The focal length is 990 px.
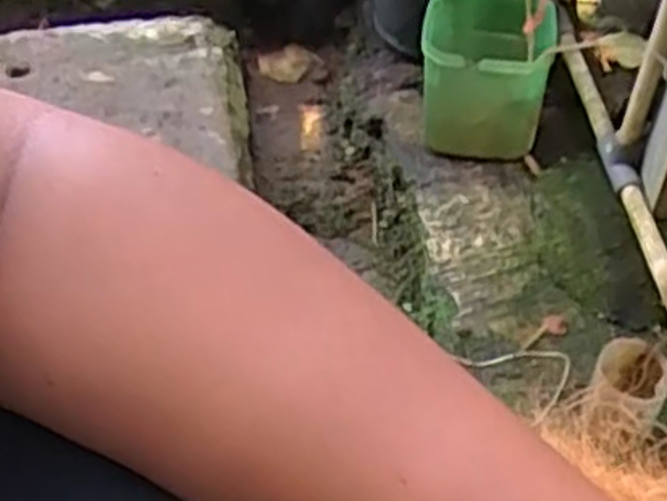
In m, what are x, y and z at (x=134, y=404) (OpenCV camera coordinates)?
(-0.054, 0.042, 0.266)

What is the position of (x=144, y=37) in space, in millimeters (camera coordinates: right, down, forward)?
(-258, -288, 1377)

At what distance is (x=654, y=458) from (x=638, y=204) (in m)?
0.30

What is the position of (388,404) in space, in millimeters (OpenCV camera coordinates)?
(15, 41, 261)

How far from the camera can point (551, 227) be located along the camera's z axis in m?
1.05

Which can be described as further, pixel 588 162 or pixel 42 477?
pixel 588 162

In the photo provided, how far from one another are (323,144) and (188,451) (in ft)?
3.48

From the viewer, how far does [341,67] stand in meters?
1.40

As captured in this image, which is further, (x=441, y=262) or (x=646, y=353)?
(x=441, y=262)

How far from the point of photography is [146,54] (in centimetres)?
137.8

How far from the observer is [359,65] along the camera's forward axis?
134.4 cm

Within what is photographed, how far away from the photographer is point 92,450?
0.28 metres

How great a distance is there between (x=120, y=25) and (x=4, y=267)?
3.771ft

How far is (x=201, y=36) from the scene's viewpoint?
1334 millimetres

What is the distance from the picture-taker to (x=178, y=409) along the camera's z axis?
0.863 feet

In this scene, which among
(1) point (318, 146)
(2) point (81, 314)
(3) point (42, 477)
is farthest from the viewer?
(1) point (318, 146)

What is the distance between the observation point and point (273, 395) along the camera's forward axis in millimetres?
257

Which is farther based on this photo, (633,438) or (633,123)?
(633,123)

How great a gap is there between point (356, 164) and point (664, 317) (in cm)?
47.2

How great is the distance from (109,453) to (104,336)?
0.130ft

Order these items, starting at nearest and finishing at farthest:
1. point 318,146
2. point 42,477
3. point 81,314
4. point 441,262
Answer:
point 81,314
point 42,477
point 441,262
point 318,146

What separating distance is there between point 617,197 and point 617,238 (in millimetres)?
47

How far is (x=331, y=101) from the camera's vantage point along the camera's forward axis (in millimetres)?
1351
